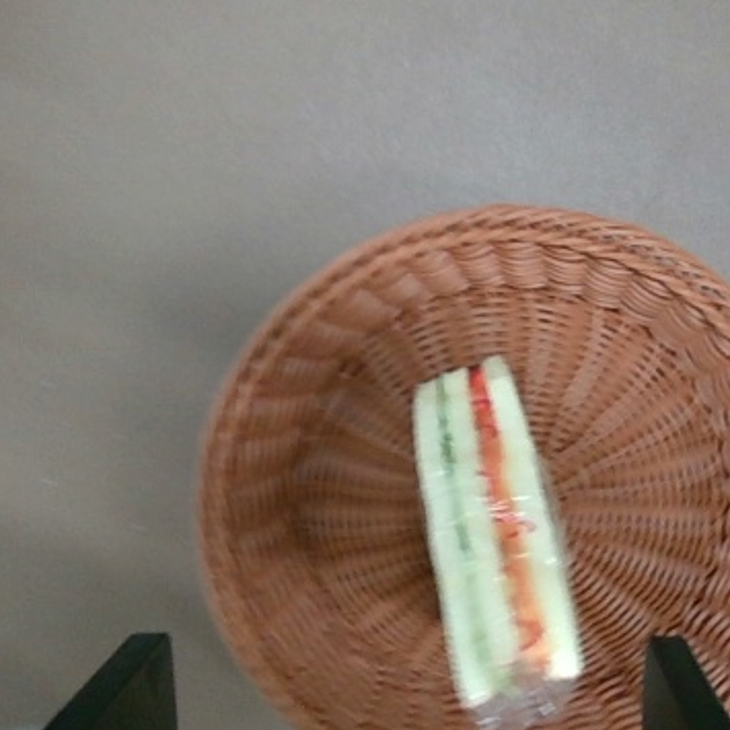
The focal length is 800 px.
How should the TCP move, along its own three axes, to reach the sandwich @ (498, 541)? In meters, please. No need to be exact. Right 0.02 m, down 0.03 m and forward 0.15 m.
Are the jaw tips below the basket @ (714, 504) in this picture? Yep.
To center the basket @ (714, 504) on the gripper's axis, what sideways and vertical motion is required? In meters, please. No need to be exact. Right 0.14 m and down 0.05 m.
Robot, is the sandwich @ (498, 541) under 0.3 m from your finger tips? Yep.
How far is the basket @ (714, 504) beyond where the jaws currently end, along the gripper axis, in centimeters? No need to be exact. About 24 cm.
